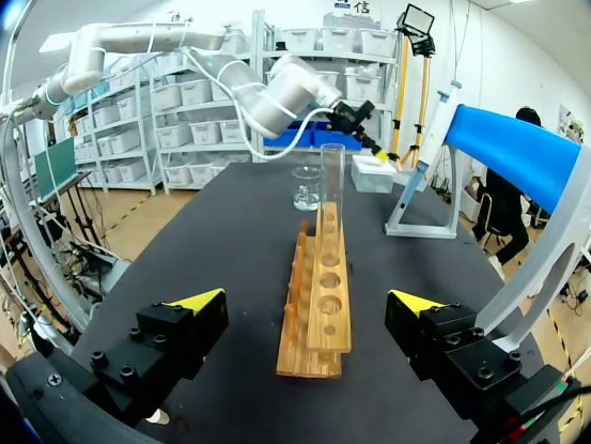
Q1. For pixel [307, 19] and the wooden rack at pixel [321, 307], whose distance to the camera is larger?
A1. Pixel [307, 19].

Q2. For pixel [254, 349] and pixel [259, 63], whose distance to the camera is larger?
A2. Pixel [259, 63].

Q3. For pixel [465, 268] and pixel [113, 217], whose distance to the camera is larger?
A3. Pixel [113, 217].

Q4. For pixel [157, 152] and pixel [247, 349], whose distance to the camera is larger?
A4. Pixel [157, 152].

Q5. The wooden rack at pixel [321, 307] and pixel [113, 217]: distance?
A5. Approx. 2691 mm.

